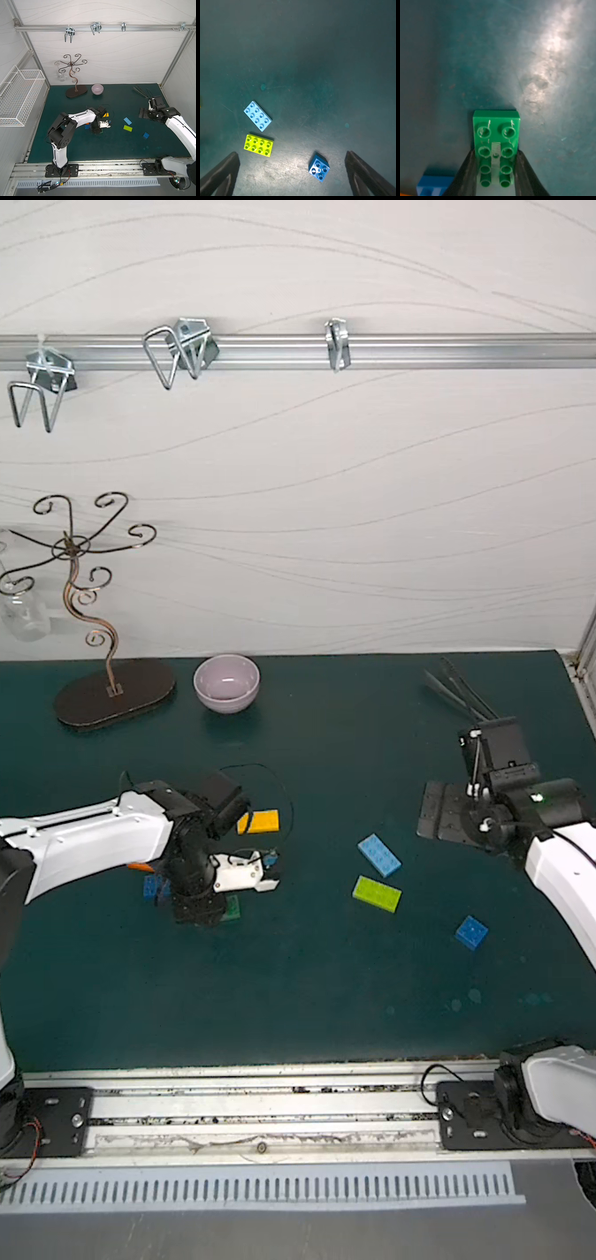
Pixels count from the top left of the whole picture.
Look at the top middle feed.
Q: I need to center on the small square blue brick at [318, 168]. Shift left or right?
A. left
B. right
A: B
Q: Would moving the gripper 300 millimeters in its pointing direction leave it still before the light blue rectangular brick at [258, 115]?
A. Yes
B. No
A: B
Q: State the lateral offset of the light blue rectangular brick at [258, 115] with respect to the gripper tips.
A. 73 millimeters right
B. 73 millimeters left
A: B
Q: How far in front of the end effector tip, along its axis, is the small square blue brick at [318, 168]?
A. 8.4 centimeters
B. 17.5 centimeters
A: A
